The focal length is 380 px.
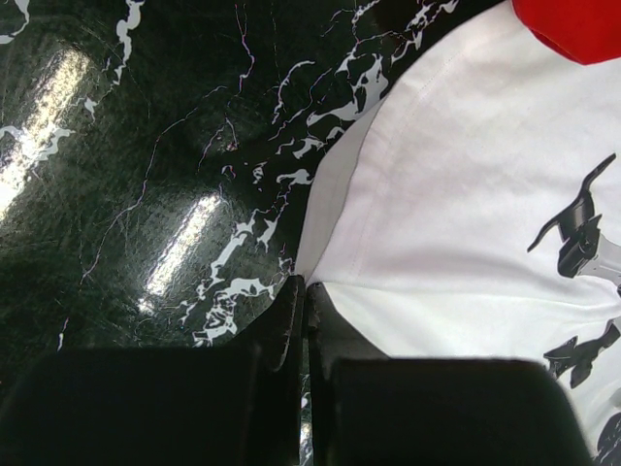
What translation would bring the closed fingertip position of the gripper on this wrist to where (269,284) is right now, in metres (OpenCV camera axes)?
(-0.026, 0.013, 0.101)

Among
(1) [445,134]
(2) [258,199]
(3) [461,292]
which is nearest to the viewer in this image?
(2) [258,199]

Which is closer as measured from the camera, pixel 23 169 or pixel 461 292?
pixel 23 169

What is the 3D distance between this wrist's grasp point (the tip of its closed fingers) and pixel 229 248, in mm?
95

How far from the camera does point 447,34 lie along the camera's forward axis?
8.99 inches

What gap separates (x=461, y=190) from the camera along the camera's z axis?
28.2 centimetres

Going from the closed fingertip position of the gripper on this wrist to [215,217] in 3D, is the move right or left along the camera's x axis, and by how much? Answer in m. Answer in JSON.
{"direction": "left", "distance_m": 0.054}

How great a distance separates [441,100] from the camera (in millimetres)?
246

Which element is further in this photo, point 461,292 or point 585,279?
point 585,279

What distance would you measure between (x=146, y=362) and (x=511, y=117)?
30.4 cm

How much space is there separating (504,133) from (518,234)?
3.62 inches

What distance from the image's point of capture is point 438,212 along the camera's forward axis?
11.02 inches

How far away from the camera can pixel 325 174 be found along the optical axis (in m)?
0.235

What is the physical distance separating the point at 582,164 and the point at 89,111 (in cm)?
36.2

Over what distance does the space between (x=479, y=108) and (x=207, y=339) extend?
9.55 inches

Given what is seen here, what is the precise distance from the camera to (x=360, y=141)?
235 millimetres

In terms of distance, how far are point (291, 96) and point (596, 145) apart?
271mm

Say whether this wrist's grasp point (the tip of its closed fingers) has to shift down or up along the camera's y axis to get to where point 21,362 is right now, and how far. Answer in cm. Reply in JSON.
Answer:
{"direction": "down", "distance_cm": 5.1}

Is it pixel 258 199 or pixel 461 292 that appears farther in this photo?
pixel 461 292

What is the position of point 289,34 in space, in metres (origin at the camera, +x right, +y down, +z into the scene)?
(-0.012, -0.106, 0.197)

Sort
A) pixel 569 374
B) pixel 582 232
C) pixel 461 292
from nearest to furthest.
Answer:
pixel 461 292 < pixel 582 232 < pixel 569 374

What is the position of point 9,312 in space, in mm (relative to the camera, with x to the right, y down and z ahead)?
(-159, 40, 196)

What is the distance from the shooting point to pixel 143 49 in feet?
0.574

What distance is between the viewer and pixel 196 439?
0.030 metres

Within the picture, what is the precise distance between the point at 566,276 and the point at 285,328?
1.241 ft

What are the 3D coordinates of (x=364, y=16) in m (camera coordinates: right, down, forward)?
(0.029, -0.122, 0.208)

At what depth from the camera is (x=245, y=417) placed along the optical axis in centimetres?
3.7
